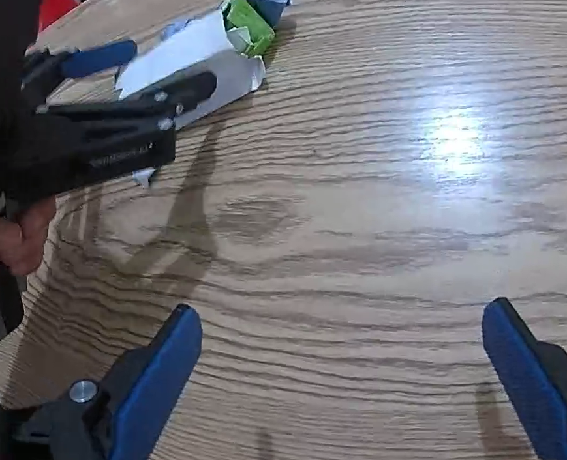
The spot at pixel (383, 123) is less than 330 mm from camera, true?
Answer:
yes
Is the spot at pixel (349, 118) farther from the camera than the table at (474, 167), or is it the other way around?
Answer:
spot at pixel (349, 118)
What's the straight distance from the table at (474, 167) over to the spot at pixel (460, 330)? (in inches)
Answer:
2.9
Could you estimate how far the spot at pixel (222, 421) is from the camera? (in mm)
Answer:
172
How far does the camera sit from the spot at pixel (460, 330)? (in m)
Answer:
0.143
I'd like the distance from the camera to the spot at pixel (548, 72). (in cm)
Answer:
16.0
